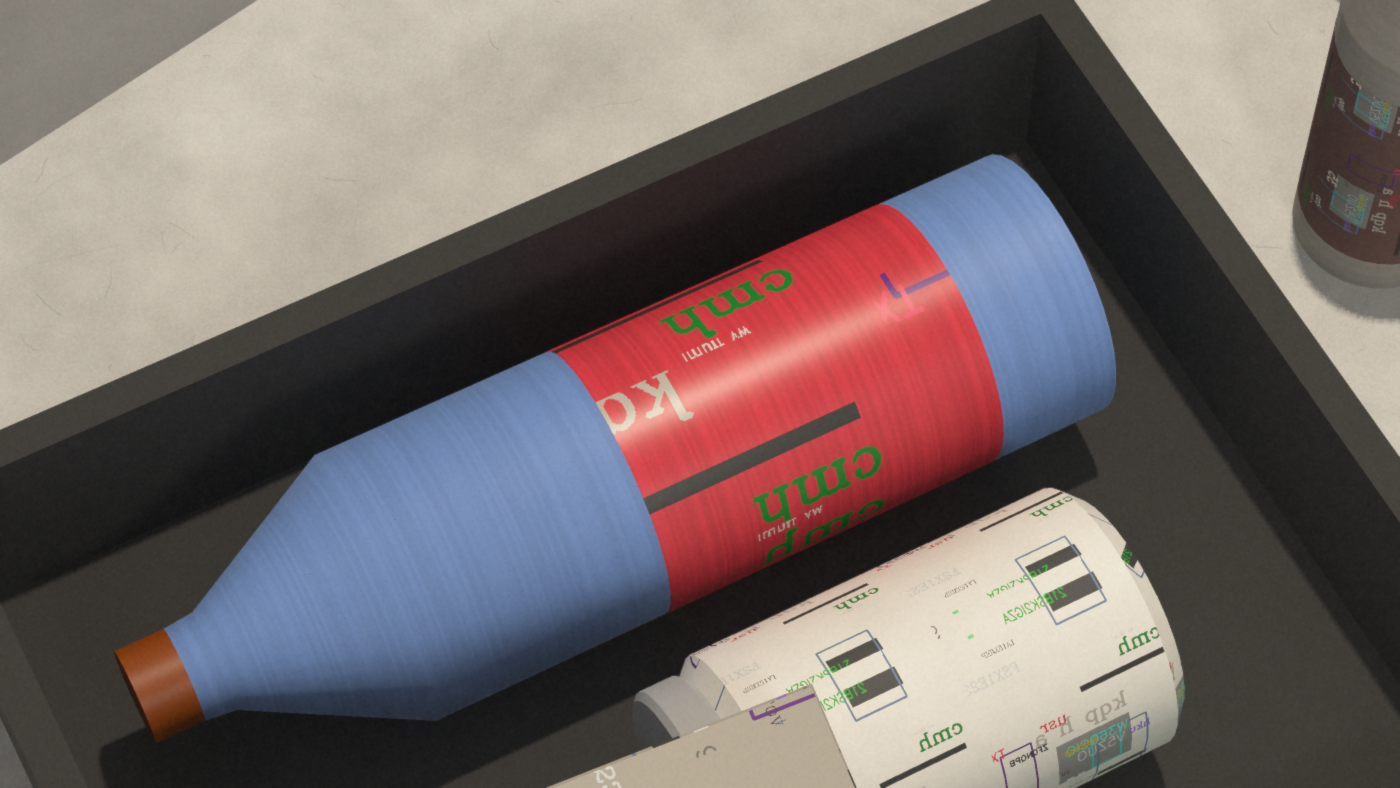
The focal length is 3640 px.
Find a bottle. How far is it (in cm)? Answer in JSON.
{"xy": [649, 463], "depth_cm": 107.3}
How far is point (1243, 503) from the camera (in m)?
1.16
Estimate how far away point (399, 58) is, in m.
1.25
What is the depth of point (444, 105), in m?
1.24
